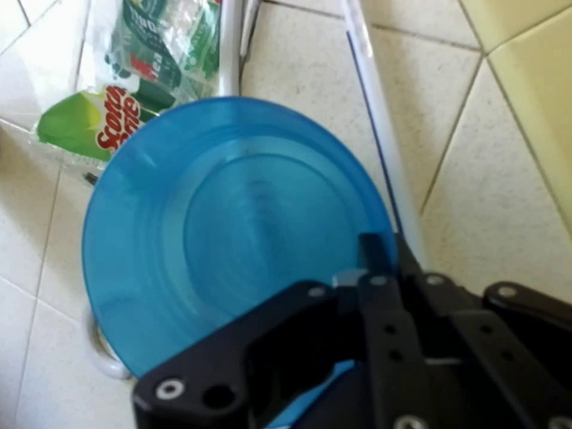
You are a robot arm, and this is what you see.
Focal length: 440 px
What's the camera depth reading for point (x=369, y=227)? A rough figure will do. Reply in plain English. Point (x=369, y=227) appears at a camera distance of 17 centimeters.
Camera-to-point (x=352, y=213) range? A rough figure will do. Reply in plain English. Point (x=352, y=213) lies at roughly 17 centimeters from the camera.
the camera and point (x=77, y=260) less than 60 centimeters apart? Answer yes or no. yes
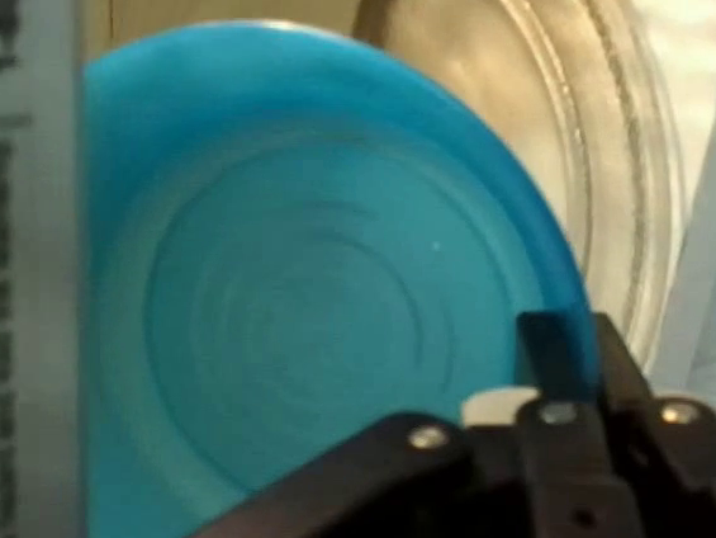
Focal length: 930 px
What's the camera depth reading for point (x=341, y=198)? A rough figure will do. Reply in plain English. Point (x=341, y=198) appears at a camera distance of 17 centimeters.
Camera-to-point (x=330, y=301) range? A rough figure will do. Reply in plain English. Point (x=330, y=301) lies at roughly 18 centimeters from the camera.
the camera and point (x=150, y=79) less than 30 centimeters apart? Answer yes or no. yes
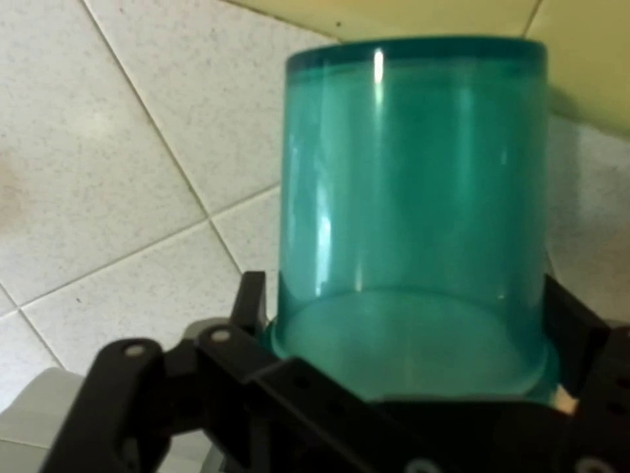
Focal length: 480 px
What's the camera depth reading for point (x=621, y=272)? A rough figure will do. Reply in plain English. Point (x=621, y=272) appears at a camera distance of 17 centimeters.
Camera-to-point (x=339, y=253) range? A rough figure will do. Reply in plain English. Point (x=339, y=253) lies at roughly 13 centimeters from the camera.
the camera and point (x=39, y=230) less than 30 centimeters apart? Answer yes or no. yes
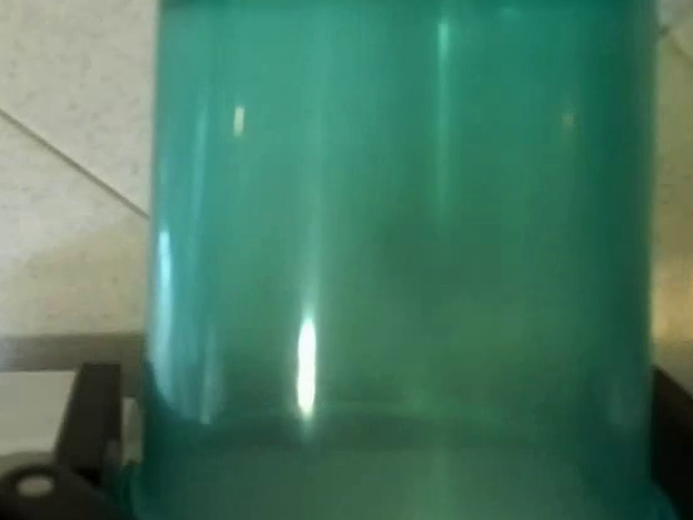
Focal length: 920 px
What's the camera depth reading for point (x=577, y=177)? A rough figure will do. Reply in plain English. Point (x=577, y=177) appears at a camera distance of 13 centimeters.
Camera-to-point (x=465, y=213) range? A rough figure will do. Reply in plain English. Point (x=465, y=213) lies at roughly 12 centimeters from the camera.
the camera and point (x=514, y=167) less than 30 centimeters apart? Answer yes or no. yes
